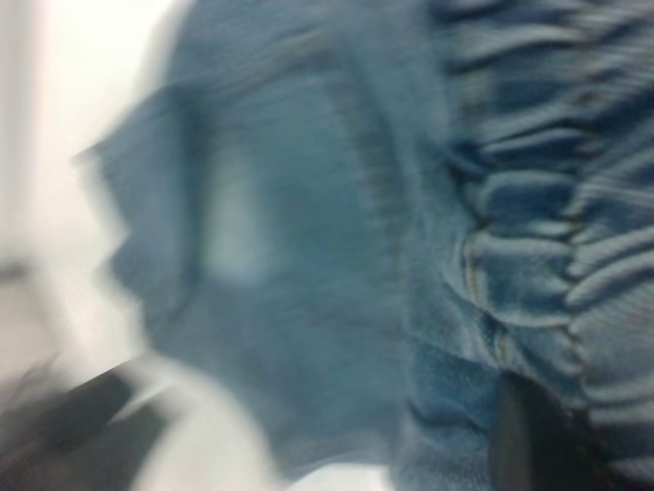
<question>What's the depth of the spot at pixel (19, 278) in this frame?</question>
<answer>About 999 millimetres.</answer>
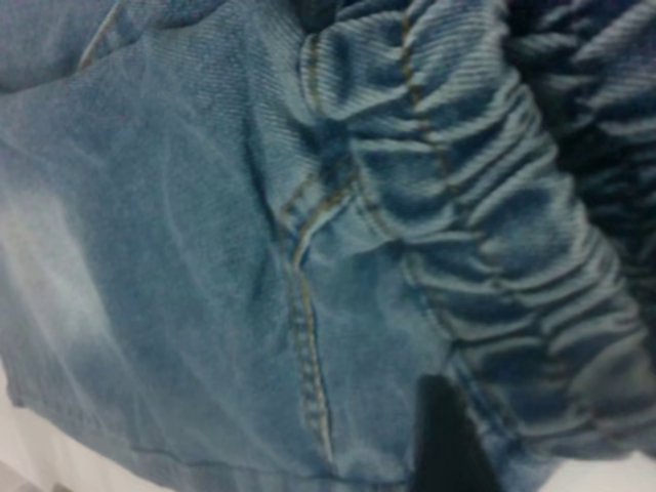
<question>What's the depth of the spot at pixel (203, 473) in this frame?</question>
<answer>About 275 millimetres.</answer>
